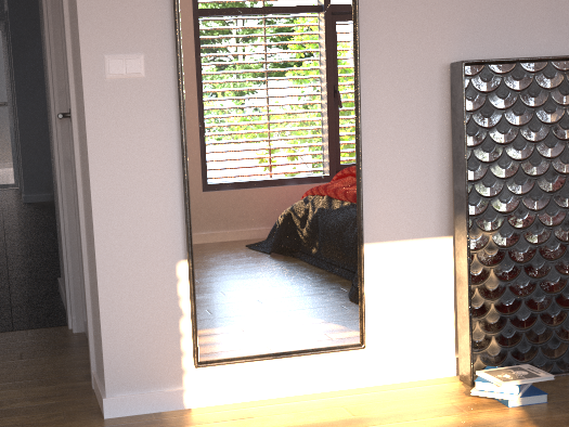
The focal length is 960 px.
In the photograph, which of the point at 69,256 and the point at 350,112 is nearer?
the point at 350,112

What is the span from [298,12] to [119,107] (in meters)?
0.74

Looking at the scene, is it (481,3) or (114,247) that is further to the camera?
(481,3)

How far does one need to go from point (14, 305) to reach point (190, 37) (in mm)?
2637

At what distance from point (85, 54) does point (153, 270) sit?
2.65 ft

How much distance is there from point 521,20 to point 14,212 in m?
7.06

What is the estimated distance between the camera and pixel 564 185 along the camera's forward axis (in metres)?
3.82

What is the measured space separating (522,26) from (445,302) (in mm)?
1105

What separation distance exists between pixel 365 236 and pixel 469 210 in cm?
40

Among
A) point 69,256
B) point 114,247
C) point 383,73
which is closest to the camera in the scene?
point 114,247

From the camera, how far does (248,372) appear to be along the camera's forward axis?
3.65 m

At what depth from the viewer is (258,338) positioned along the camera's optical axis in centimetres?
363

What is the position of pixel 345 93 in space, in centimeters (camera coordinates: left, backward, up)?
(-22, -362, 44)

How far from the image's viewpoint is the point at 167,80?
11.3ft

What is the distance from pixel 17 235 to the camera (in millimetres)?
8178

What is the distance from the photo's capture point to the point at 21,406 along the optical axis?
3.65m

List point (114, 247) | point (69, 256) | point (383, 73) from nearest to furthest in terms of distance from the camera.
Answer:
point (114, 247)
point (383, 73)
point (69, 256)

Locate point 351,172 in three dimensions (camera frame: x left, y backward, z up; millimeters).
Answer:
(-251, -3662, 151)

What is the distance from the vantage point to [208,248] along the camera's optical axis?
3.53 m

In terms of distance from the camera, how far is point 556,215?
3.82 m

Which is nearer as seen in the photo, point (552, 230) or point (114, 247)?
point (114, 247)

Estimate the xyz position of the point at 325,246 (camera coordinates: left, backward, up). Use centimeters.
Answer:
(-15, -367, -13)

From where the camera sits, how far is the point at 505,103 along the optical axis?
3.73 metres
